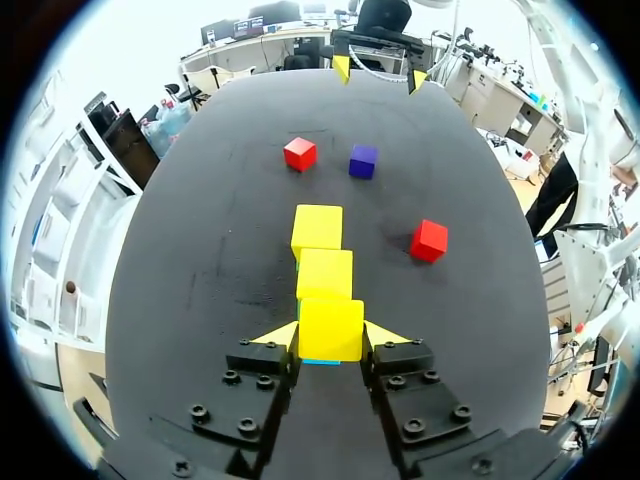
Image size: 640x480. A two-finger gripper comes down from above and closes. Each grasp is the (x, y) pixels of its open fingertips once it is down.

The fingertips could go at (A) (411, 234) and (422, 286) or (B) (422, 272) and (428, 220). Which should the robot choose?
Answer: B

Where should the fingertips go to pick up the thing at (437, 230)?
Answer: [[396, 231], [452, 258]]

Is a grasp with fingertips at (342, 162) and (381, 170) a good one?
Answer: Yes

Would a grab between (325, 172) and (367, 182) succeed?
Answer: No

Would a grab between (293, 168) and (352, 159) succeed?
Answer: No

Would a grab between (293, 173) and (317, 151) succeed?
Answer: Yes

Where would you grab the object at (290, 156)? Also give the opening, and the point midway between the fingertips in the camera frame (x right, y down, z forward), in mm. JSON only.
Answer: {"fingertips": [[279, 172], [322, 148]], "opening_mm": 74, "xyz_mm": [-38, -116, 269]}

